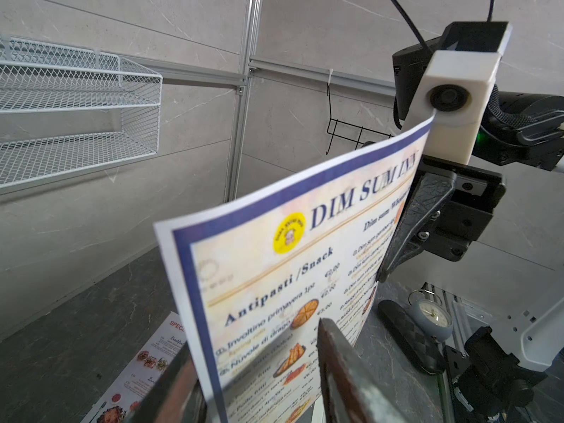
The range from the camera to the spot at pixel x=425, y=308 is 61.1 centimetres.
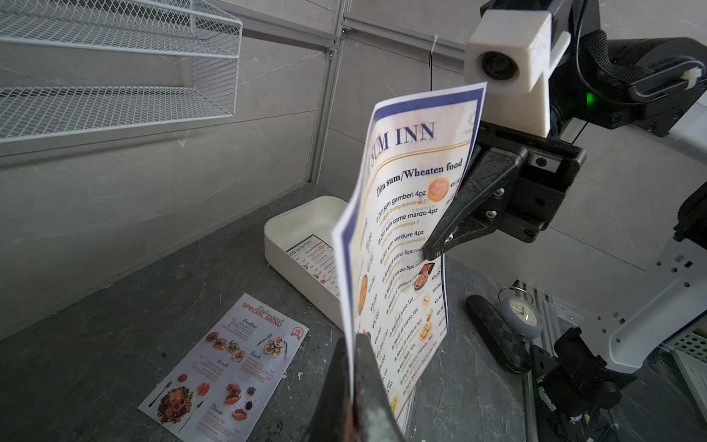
The range from the camera to the spot at pixel x=59, y=199 is 36.1 centimetres.
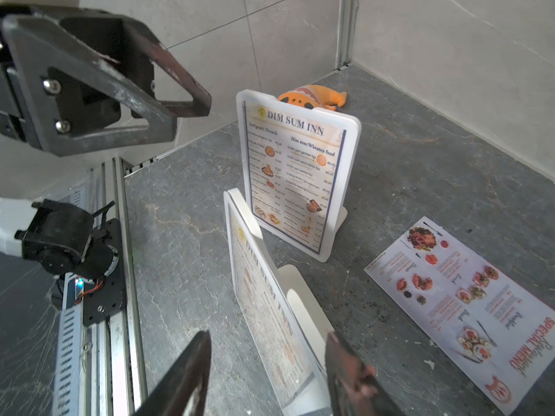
The range from the camera to the spot at pixel x=302, y=151 is 29.0 centimetres.
